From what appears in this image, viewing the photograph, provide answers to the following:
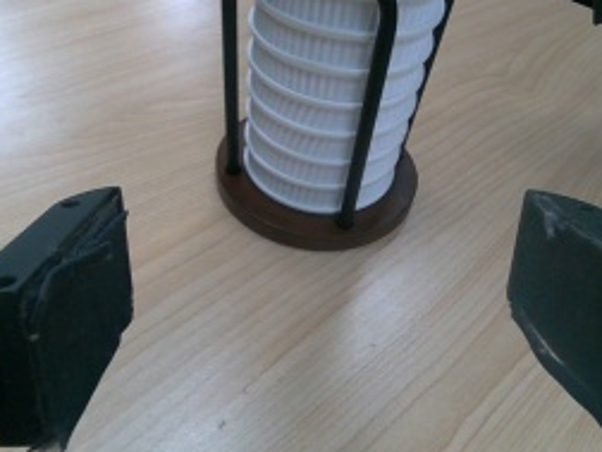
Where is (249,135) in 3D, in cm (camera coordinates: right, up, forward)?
(-2.5, 4.4, 25.1)

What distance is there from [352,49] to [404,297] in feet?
0.366

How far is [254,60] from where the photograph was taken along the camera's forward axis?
222 millimetres

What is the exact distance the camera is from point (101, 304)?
88 mm

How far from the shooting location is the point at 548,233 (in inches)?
3.68

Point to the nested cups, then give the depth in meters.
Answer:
(323, 84), 0.203 meters

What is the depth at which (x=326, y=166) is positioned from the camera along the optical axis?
0.751 feet

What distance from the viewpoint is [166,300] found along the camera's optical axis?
0.222m

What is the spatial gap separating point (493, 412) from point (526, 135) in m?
0.203

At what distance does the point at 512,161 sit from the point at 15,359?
30.5cm

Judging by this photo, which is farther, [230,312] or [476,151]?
[476,151]

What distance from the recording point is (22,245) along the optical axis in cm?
7.7

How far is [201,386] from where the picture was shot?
0.647 feet

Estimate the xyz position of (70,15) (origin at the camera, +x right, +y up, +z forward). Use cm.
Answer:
(-17.5, 15.9, 38.7)

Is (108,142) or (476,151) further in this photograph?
(476,151)

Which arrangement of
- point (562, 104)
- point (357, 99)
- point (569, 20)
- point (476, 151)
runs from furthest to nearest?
point (569, 20), point (562, 104), point (476, 151), point (357, 99)

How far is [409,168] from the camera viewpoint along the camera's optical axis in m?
0.283

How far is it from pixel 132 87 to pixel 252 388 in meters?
0.220
